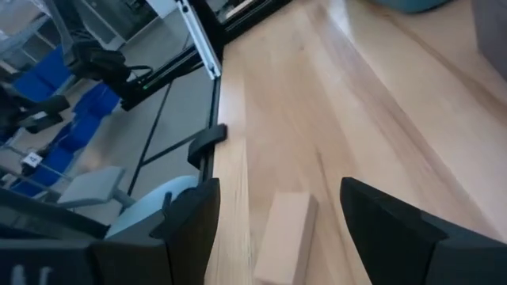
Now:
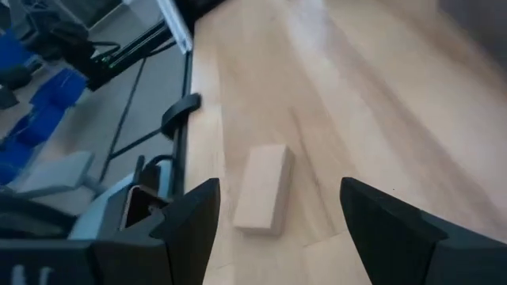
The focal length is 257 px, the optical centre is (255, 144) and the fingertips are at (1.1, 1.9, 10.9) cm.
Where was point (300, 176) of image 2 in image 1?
[324, 226]
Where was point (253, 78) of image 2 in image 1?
[278, 113]
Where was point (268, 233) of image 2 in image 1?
out of view
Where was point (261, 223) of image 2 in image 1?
[284, 278]
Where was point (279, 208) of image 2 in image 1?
[302, 262]
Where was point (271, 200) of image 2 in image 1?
[294, 254]
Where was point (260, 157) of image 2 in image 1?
[284, 204]
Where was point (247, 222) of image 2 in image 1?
[269, 275]
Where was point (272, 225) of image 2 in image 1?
[295, 279]
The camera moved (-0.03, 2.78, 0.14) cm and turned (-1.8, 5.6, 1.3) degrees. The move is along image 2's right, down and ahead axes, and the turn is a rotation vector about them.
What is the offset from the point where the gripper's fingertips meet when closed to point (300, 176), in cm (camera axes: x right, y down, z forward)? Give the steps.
In image 1: (324, 226)
Lens distortion: small
Without the rotation = (324, 226) rotated by (1.8, -5.6, -1.3) degrees = (299, 214)
Shift in y = 214 − 176 = 38 px
Pixels from centre = 214 − 144 = 70 px
Depth = (focal length × move down − pixels from centre × move ahead) / shift = (257 × 2.78 − 70 × 0.14) / 38 = (714.46 − 9.8) / 38 = 704.66 / 38 = 18.5 cm
Right of the camera = (x − centre x) × depth / focal length = (300 − 255) × 18.5 / 257 = 3.2 cm
Down from the camera = (y − centre y) × depth / focal length = (176 − 144) × 18.5 / 257 = 2.3 cm
Offset = (right, down, depth) − fingertips = (3.2, 2.3, 18.5) − (1.1, 1.9, 10.9) = (2.1, 0.4, 7.6) cm
If I closed now, would that point be between the fingertips? no
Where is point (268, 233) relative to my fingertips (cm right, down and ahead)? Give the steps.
In image 1: out of view, so can't triangulate
Depth by eye ≈ 15.8 cm
Right of the camera = (x − centre x) × depth / focal length = (268 − 255) × 15.8 / 257 = 0.8 cm
Down from the camera = (y − centre y) × depth / focal length = (233 − 144) × 15.8 / 257 = 5.5 cm
Offset = (right, down, depth) − fingertips = (0.8, 5.5, 15.8) − (1.1, 1.9, 10.9) = (-0.3, 3.6, 4.9) cm
If I closed now, would that point be between the fingertips? no
